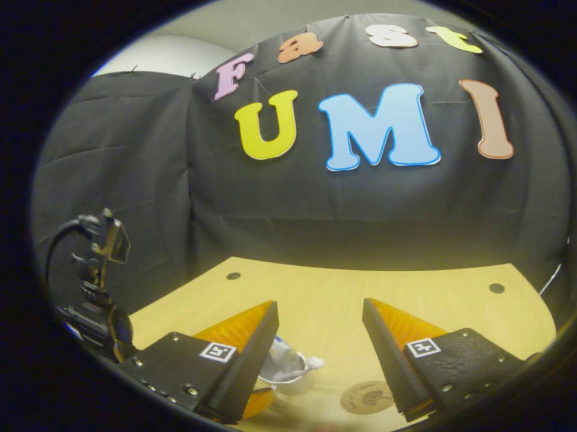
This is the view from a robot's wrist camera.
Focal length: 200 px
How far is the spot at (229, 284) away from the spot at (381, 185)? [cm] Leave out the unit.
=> 59.9
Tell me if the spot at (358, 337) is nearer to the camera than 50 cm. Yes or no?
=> yes
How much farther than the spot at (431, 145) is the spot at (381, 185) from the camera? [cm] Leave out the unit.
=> 12.6
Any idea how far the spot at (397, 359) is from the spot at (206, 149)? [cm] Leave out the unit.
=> 107.4
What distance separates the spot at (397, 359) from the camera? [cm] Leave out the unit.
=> 5.4
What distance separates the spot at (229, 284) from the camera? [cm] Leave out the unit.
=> 59.1
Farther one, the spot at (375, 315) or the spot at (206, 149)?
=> spot at (206, 149)
